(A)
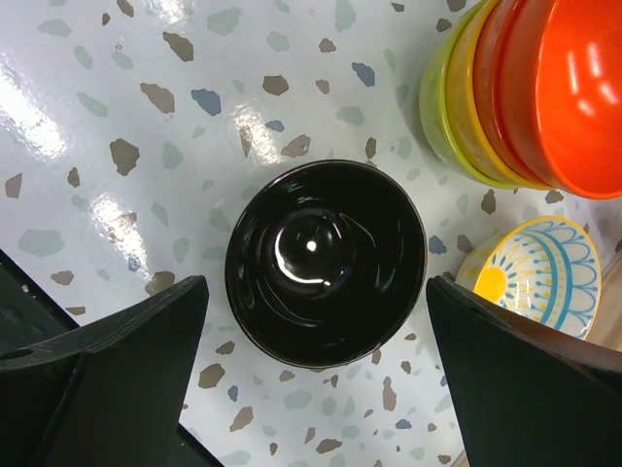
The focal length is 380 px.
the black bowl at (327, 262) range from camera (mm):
247
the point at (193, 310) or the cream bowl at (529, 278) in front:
point at (193, 310)
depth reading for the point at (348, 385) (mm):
288
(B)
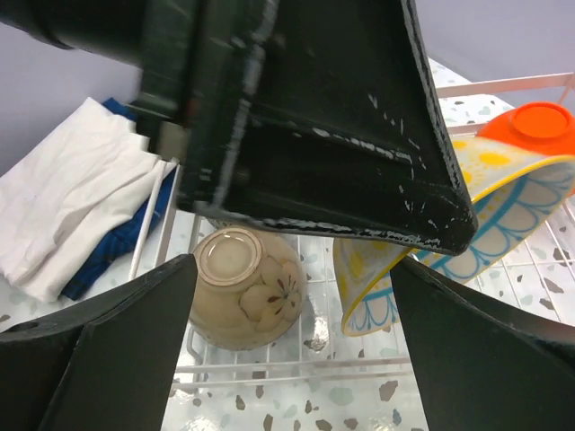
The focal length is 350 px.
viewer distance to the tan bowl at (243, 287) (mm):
263
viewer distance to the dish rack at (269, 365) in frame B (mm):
322
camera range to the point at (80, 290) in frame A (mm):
218
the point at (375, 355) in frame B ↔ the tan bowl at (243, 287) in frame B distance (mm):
146
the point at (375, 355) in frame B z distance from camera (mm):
321
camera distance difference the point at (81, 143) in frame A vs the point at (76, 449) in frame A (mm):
134
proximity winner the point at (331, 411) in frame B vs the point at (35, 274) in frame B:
point at (331, 411) in frame B
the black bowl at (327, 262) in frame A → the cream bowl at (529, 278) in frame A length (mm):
178
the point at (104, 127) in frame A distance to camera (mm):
209
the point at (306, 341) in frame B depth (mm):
336
